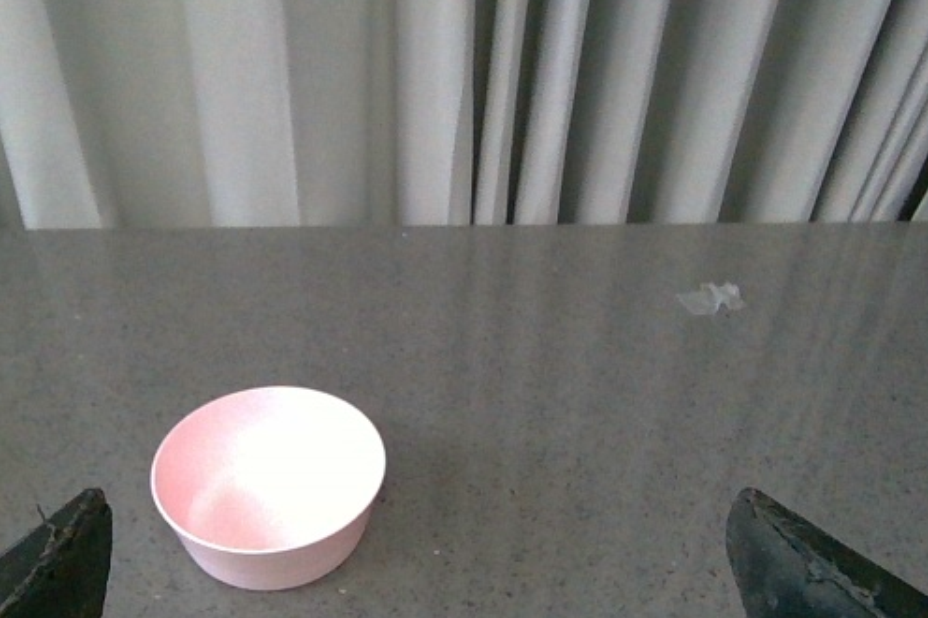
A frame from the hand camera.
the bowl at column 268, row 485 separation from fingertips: 33 centimetres.
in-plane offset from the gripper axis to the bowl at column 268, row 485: 6 centimetres to the left; 21 centimetres down.
